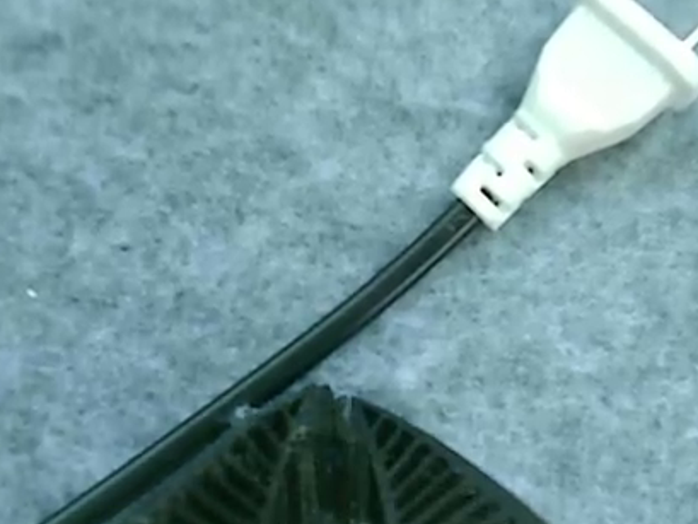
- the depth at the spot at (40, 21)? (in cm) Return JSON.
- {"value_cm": 13.4}
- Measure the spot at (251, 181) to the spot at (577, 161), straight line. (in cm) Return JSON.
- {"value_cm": 5.5}
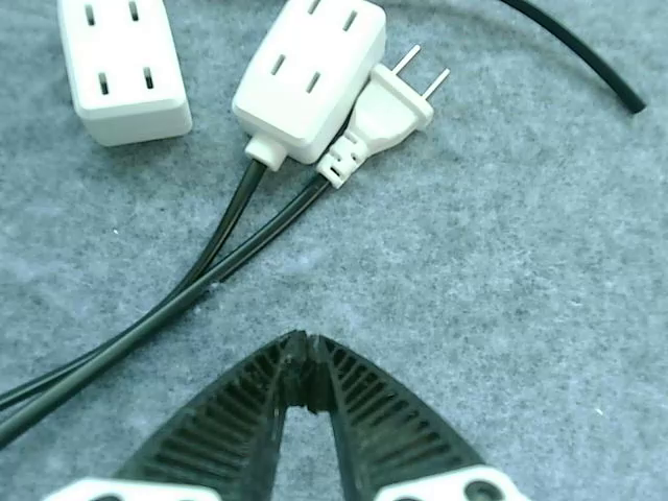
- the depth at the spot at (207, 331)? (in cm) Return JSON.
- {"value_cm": 15.3}
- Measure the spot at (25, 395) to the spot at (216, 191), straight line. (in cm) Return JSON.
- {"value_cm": 8.3}
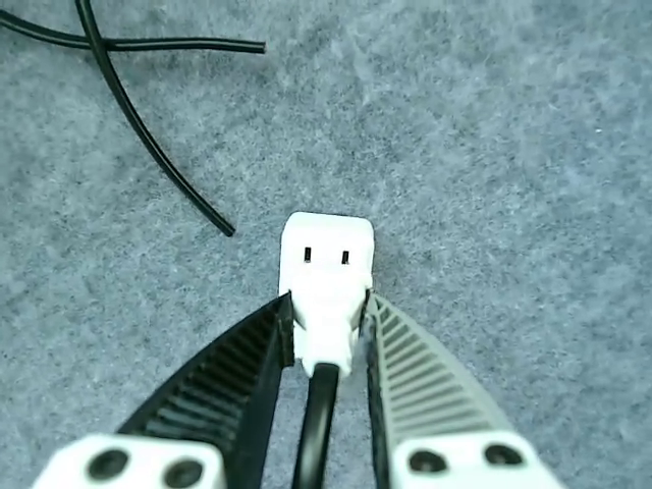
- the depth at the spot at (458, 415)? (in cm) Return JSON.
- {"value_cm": 8.6}
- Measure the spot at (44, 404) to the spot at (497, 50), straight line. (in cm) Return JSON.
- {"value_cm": 22.4}
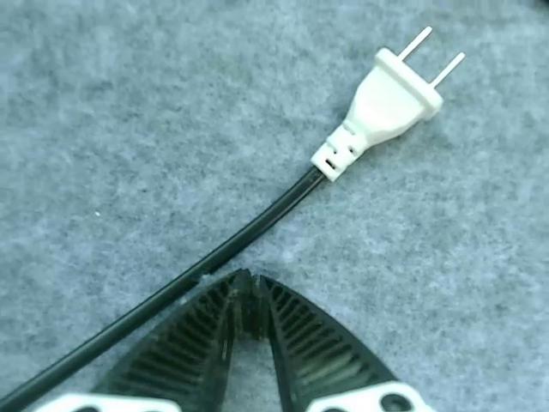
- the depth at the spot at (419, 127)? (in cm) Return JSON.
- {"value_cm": 13.1}
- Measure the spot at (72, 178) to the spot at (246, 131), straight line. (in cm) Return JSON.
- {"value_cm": 5.8}
